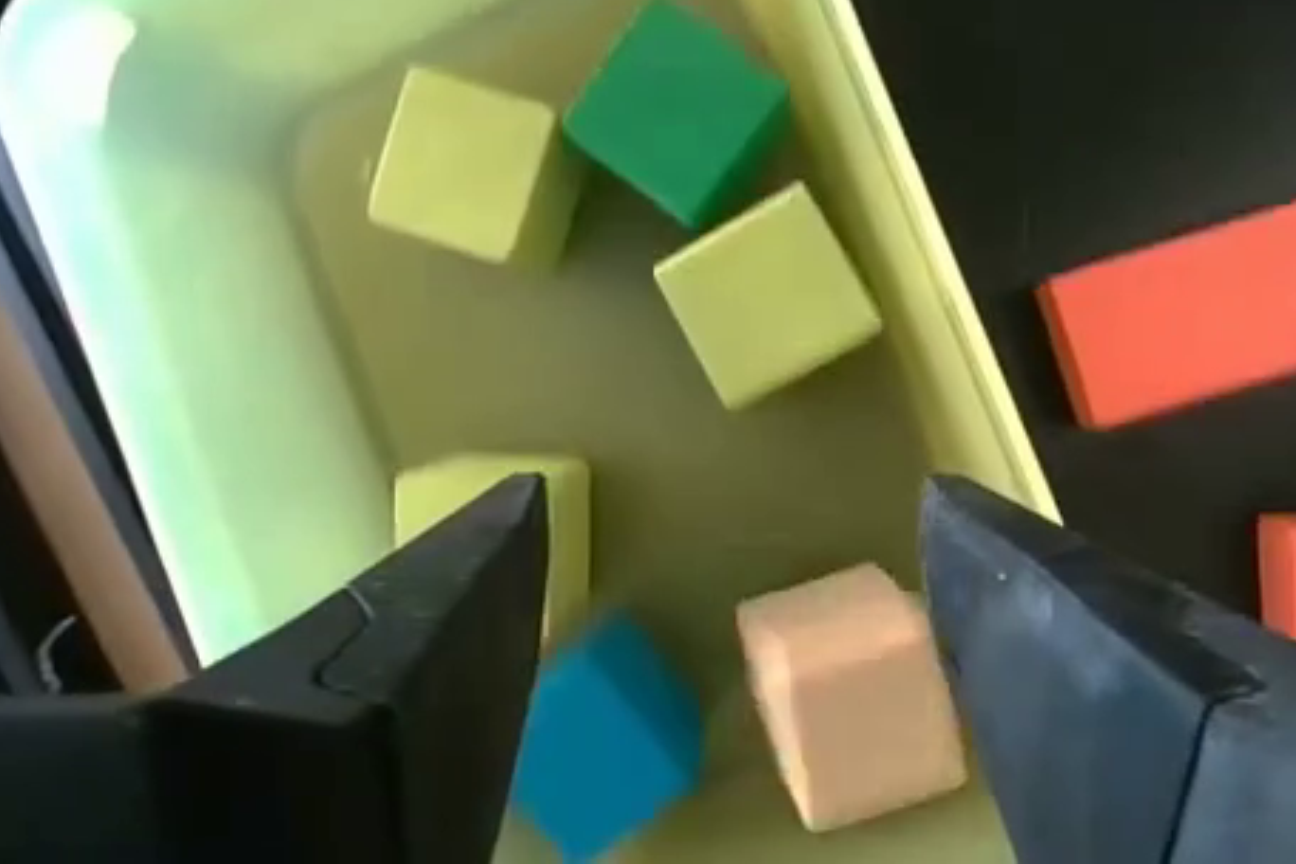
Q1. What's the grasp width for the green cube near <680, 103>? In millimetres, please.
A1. About 32 millimetres.

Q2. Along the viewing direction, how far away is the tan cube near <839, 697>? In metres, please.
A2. It's roughly 0.146 metres from the lens.

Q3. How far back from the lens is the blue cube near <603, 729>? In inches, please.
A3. The depth is 6.3 inches.

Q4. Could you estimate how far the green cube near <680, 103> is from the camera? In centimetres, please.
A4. 15.6 centimetres from the camera.

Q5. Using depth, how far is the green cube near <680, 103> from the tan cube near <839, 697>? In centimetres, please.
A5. Approximately 10.1 centimetres.

